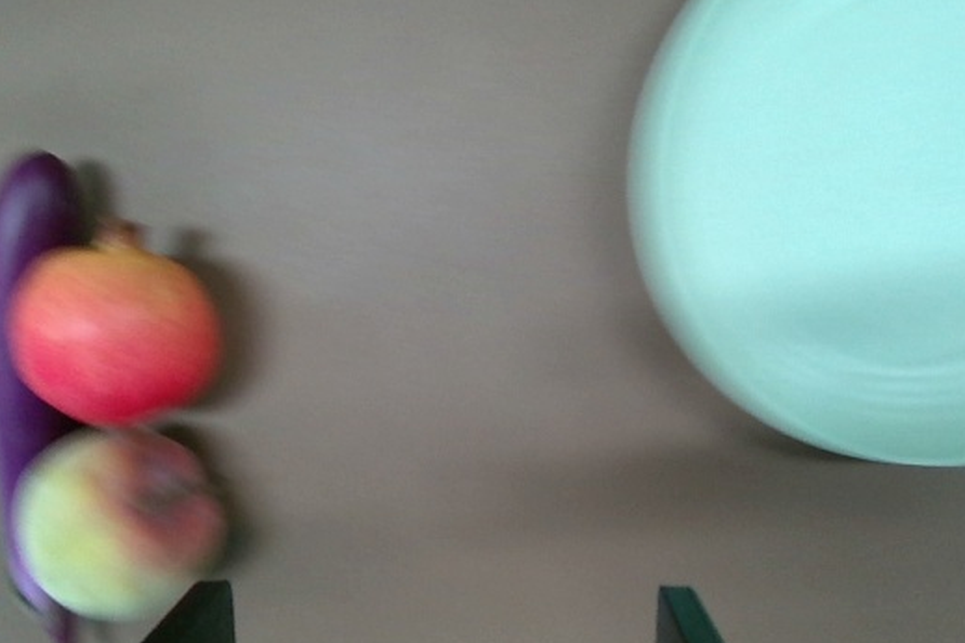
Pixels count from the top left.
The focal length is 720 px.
sideways + vertical offset from gripper axis to the pale green plate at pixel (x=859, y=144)
15.8 cm right, then 12.4 cm up
Along the gripper's pointing direction, how far is the fingertip plane from the pale green plate?
13.8 cm
Determine the axial distance between the fingertips and the round red pomegranate.
14.0 cm
